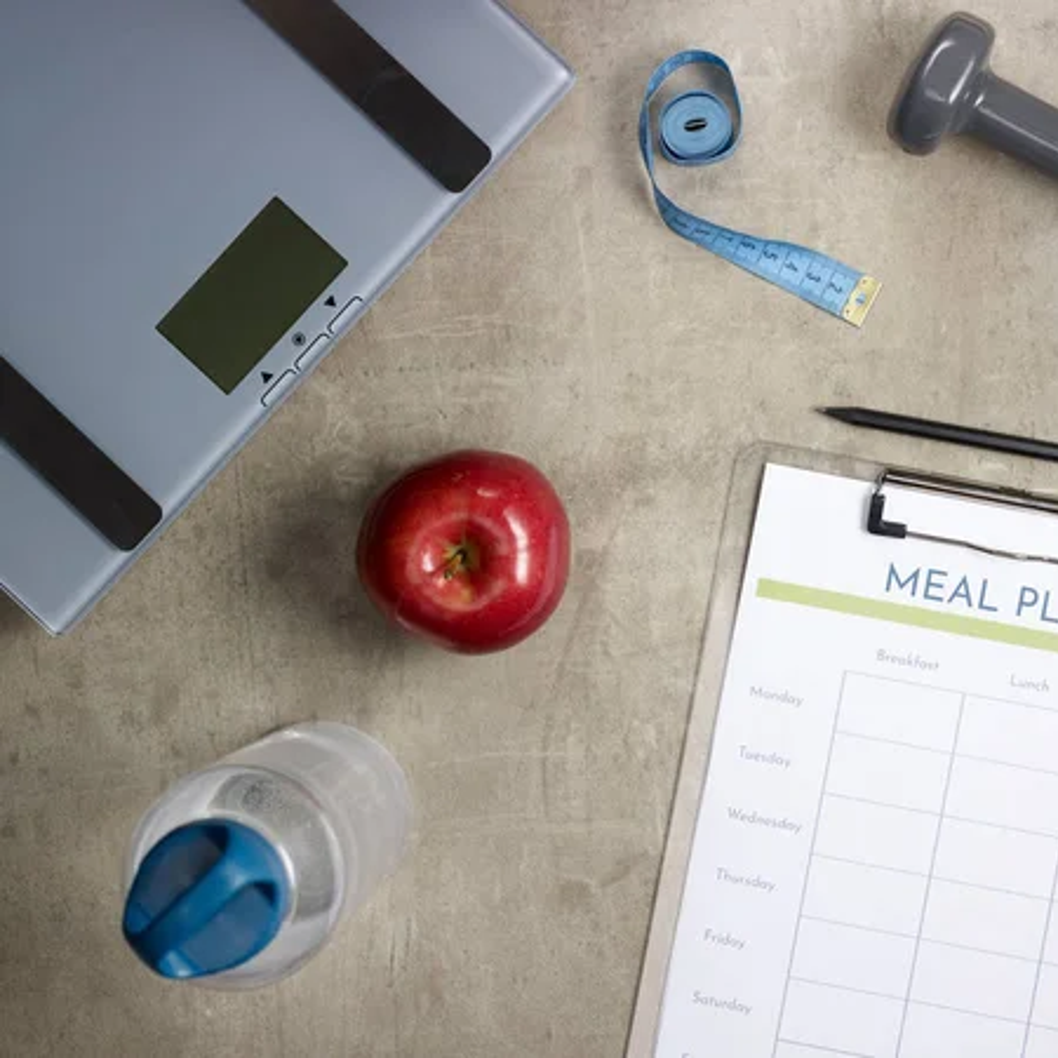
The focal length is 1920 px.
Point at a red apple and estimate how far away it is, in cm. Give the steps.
Location: (466, 551)
Edges: (358, 560), (567, 541)
Span in pixels = sqrt((567 - 358)^2 + (560 - 541)^2) = 210 px
Real span ≈ 8.2 cm
Distance = focal length * real span / span in pixels = 1920 * 8.2 / 210 = 75.0 cm
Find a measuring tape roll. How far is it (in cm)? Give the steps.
Location: (715, 144)
Edges: (647, 83), (854, 325)
Span in pixels = sqrt((854 - 647)^2 + (325 - 83)^2) = 318 px
Real span ≈ 13.2 cm
Distance = focal length * real span / span in pixels = 1920 * 13.2 / 318 = 79.7 cm
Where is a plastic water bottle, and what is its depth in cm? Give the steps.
Location: (264, 854)
Edges: (137, 953), (391, 758)
Span in pixels = sqrt((391 - 137)^2 + (953 - 758)^2) = 320 px
Real span ≈ 12.7 cm
Distance = focal length * real span / span in pixels = 1920 * 12.7 / 320 = 76.2 cm
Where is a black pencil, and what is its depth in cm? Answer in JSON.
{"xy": [1035, 450], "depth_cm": 79.6}
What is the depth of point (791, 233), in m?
0.81
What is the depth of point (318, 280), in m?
0.75
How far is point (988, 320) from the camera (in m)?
0.80
